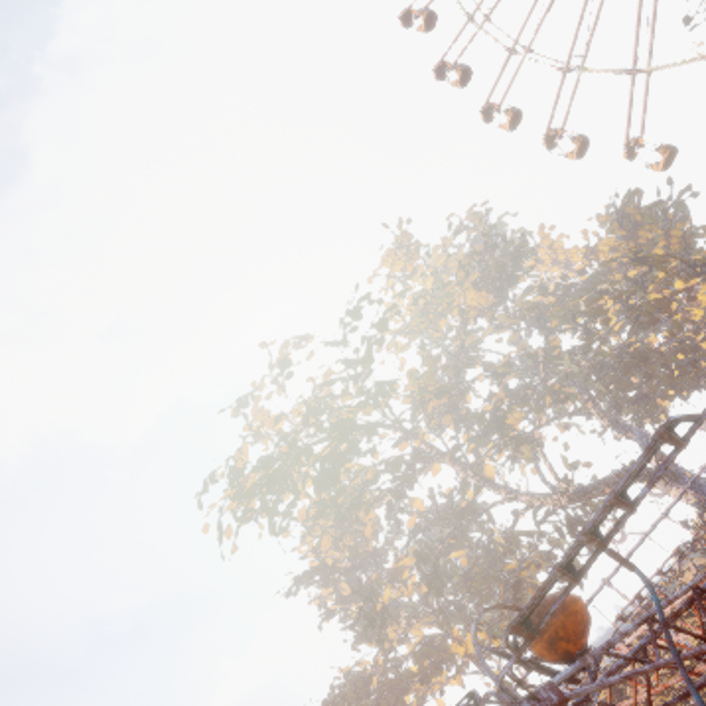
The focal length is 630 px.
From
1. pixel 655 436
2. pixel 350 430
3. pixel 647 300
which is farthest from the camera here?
pixel 647 300

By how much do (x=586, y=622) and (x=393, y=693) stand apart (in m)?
57.7

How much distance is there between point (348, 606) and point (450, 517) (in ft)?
47.5

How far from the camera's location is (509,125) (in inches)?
1911

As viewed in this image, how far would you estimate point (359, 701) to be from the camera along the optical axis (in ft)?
195

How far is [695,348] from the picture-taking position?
60462 millimetres

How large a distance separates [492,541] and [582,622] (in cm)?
5899

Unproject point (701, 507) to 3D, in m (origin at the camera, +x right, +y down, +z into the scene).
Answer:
(19.93, 9.05, 41.53)

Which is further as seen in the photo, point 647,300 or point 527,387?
point 647,300

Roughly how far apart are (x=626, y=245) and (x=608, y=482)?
36.3m

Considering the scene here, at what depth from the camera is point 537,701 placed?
4694 mm

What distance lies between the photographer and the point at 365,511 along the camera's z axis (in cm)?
3890

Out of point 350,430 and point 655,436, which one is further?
point 350,430

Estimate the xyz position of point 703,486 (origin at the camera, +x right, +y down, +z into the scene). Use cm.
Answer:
(2015, 781, 4172)

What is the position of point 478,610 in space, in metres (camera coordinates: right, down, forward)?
(10.37, 22.72, 59.24)

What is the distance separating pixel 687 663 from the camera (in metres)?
31.7

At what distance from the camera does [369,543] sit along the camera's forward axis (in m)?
63.2

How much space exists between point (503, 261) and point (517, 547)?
27.4 m

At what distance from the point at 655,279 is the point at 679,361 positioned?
20334mm

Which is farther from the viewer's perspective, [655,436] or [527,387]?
[527,387]

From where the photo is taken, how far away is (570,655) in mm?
5189

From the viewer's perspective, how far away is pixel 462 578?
2380 inches

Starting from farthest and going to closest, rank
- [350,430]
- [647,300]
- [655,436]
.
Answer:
1. [647,300]
2. [350,430]
3. [655,436]
